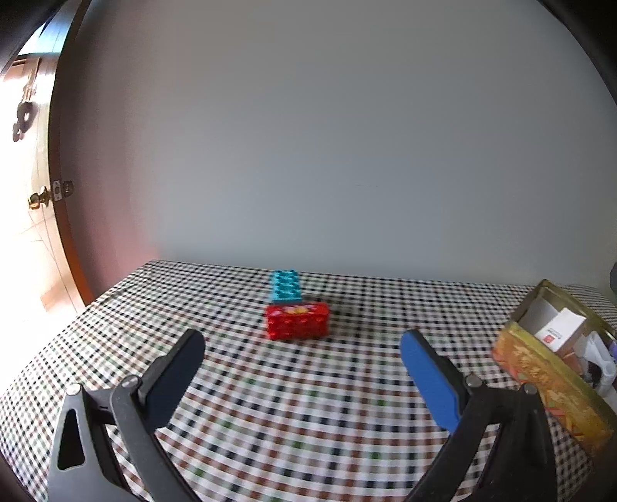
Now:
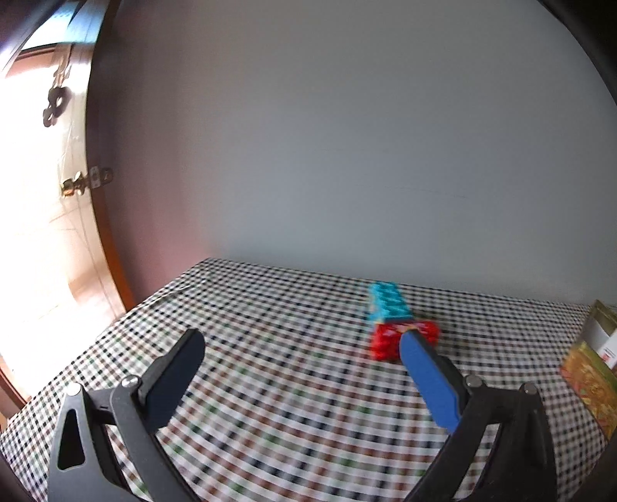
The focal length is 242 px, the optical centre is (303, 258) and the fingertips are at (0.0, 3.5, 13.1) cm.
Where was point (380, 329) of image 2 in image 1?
[270, 310]
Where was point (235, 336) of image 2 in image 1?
[159, 322]
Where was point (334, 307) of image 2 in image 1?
[245, 295]
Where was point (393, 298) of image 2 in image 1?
[287, 283]
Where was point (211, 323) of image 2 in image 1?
[144, 313]
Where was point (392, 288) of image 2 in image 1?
[291, 275]
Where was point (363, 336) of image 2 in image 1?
[264, 319]
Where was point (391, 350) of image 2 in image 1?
[282, 330]
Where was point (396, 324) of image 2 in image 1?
[286, 306]
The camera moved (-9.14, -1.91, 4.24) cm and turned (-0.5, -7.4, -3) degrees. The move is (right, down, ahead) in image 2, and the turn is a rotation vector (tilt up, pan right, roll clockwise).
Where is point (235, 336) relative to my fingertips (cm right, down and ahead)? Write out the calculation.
Match in image 1: (159, 322)
Lens distortion: too large to triangulate
Estimated depth ≈ 29.5 cm
Right of the camera ≈ -8.9 cm
Down from the camera ≈ 10.2 cm
From the fingertips = (right, down, depth) − fingertips = (-8.9, 10.2, 29.5) − (0.0, 3.5, 13.1) = (-8.9, 6.7, 16.4) cm
Would the fingertips close on that exact spot? no
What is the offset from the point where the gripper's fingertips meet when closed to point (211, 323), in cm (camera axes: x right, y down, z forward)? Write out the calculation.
Match in image 1: (144, 313)
Lens distortion: too large to triangulate
Estimated depth ≈ 31.7 cm
Right of the camera ≈ -13.1 cm
Down from the camera ≈ 9.2 cm
From the fingertips = (right, down, depth) − fingertips = (-13.1, 9.2, 31.7) − (0.0, 3.5, 13.1) = (-13.1, 5.7, 18.6) cm
Would the fingertips close on that exact spot? no
